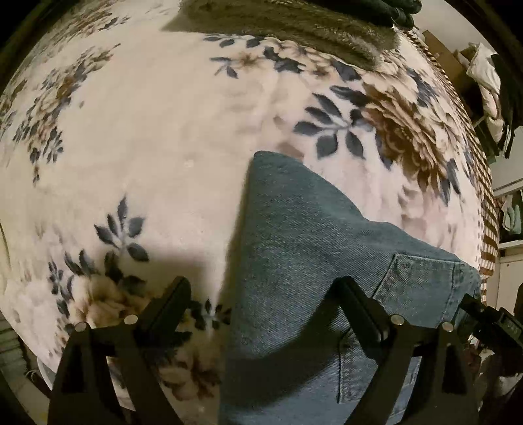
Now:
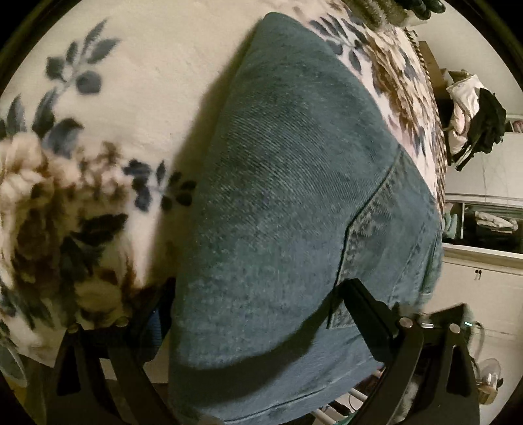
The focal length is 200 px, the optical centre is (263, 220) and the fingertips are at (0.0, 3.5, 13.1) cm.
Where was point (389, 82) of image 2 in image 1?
[401, 138]
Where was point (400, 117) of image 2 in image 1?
[419, 175]
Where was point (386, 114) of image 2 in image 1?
[398, 190]
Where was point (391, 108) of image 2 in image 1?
[406, 173]
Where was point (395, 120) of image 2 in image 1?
[412, 186]
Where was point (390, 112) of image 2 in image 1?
[405, 181]
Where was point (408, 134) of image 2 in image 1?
[432, 188]
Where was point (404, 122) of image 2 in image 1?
[425, 177]
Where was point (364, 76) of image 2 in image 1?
[368, 157]
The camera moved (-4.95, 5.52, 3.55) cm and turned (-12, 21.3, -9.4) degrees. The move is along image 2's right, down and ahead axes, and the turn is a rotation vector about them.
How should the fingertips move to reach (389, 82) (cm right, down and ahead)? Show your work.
In image 1: (401, 138)
Lens distortion: too large to triangulate
Depth: about 15.7 cm
Right of the camera: about 14.9 cm
Down from the camera: about -16.3 cm
From the fingertips = (right, down, depth) - fingertips = (14.9, -16.3, 15.7) - (0.0, 3.5, 13.1) = (14.9, -19.8, 2.6) cm
Between the fingers? no
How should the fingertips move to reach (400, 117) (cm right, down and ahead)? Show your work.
In image 1: (419, 175)
Lens distortion: too large to triangulate
Depth: about 16.9 cm
Right of the camera: about 16.0 cm
Down from the camera: about -12.1 cm
From the fingertips = (right, down, depth) - fingertips = (16.0, -12.1, 16.9) - (0.0, 3.5, 13.1) = (16.0, -15.6, 3.8) cm
Between the fingers? no
